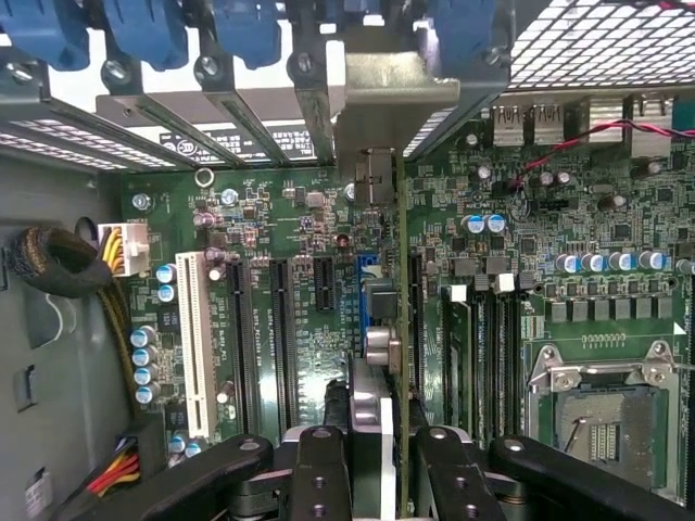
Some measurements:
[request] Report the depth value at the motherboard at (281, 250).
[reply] The depth of the motherboard at (281, 250) is 20.3cm.
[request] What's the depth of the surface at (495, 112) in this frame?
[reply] The surface at (495, 112) appears at a camera distance of 18.3cm.
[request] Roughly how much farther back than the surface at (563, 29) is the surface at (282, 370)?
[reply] The surface at (282, 370) is more remote from the camera than the surface at (563, 29) by 9.3cm.
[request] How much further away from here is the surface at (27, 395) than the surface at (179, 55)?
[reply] The distance from the camera to the surface at (27, 395) exceeds that to the surface at (179, 55) by 6.3cm.
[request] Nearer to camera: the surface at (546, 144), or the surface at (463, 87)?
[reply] Comparing how far the surface at (546, 144) and the surface at (463, 87) are from the camera, the nearer is the surface at (463, 87).
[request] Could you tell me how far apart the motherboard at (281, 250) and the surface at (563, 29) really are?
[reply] Measured in 3D, the distance from the motherboard at (281, 250) to the surface at (563, 29) is 13.8cm.
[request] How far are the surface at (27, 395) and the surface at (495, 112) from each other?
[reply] The vector from the surface at (27, 395) to the surface at (495, 112) has a length of 21.2cm.
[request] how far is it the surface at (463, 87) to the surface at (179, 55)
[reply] A string stretched from the surface at (463, 87) to the surface at (179, 55) would measure 6.1cm.
